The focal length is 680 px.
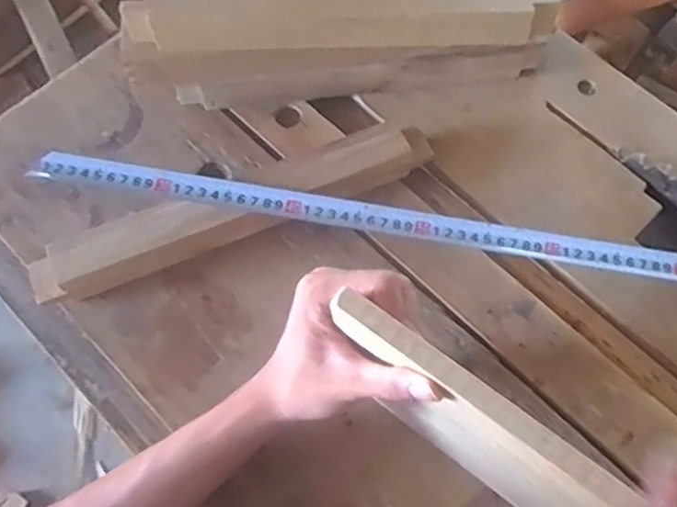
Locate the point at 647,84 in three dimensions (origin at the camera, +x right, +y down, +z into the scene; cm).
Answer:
(34.7, -19.1, 74.9)

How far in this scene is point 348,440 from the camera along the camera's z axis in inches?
18.83

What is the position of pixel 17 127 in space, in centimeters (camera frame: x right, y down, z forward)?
(-27.2, -10.7, 59.4)

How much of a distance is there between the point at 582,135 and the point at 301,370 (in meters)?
0.331

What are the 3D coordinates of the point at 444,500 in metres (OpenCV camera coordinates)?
(0.073, 0.169, 0.464)

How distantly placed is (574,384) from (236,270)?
0.271 meters

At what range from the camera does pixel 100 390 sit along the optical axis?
0.522 m

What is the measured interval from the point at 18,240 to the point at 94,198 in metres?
0.065

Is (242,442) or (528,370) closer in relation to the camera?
(242,442)

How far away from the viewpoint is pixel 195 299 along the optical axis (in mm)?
531

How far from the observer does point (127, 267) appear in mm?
521

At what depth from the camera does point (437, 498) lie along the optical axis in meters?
0.465

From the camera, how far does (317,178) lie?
1.755 ft

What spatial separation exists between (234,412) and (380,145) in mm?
237

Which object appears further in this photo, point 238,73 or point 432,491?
point 238,73

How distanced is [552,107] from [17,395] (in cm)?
121.7

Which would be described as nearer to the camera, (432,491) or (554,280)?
(432,491)

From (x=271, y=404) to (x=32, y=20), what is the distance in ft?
5.082

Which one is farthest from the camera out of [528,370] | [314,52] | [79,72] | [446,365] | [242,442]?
[79,72]

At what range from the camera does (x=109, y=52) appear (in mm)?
632

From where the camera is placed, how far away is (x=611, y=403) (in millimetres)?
482

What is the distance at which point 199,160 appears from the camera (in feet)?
1.901

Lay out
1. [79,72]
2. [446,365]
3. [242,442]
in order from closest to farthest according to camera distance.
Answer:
[446,365], [242,442], [79,72]
